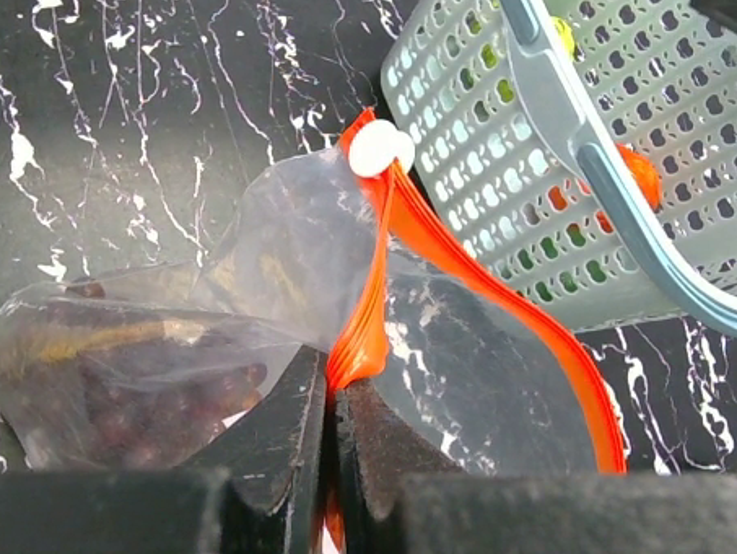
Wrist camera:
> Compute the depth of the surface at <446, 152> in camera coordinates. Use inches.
16.3 in
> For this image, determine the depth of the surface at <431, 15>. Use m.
0.384 m
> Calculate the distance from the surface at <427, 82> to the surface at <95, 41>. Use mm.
209 mm
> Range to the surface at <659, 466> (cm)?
48.8 cm
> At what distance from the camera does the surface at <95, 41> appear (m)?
0.387 m
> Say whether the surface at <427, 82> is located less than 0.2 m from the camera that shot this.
No
